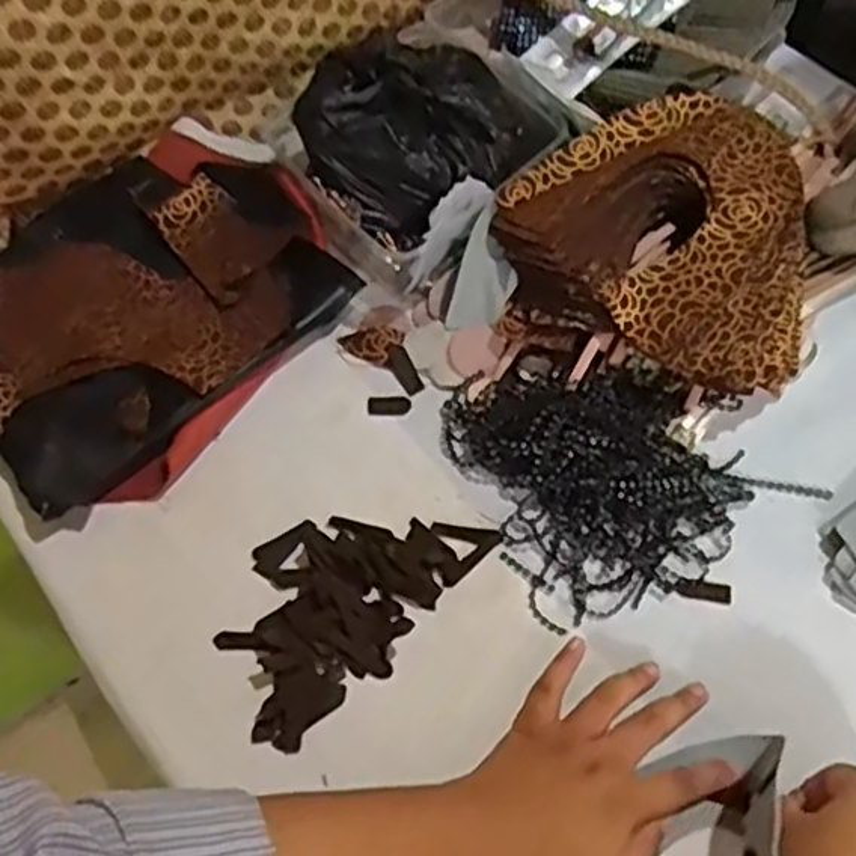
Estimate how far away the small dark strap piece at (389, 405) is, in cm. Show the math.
Edges: (366, 406), (411, 406)
Physical size ~ 2.9 cm
Size in the image = 411 - 366 = 45 px
Focal length ~ 890 px
Distance = focal length * physical size / size in the image = 890 * 2.9 / 45 = 57.4 cm
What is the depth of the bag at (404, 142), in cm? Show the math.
Edges: (348, 44), (493, 187)
Physical size ~ 13.4 cm
Size in the image = sqrt((493 - 348)**2 + (187 - 44)**2) = 204 px
Distance = focal length * physical size / size in the image = 890 * 13.4 / 204 = 58.5 cm
